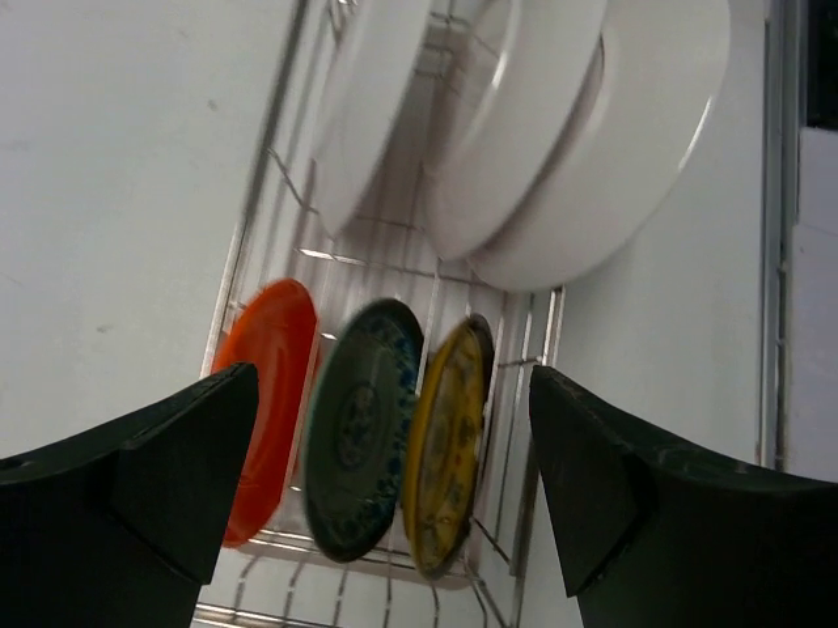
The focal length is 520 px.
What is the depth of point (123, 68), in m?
0.434
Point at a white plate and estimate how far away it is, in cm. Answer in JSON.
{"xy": [621, 156], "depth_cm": 23.5}
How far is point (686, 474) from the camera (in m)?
0.070
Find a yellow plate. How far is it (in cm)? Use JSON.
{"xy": [443, 445], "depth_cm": 31.8}
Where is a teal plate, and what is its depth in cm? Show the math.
Pixel: (362, 404)
Opposite edges: (336, 560), (378, 302)
Span in pixels = √((378 - 336)² + (560 - 302)²) = 261 px
True span ≈ 13.9 cm
Depth = focal length · true span / span in pixels = 520 · 13.9 / 261 = 27.7 cm
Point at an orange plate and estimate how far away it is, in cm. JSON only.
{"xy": [271, 336], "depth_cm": 28.3}
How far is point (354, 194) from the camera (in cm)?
25.6
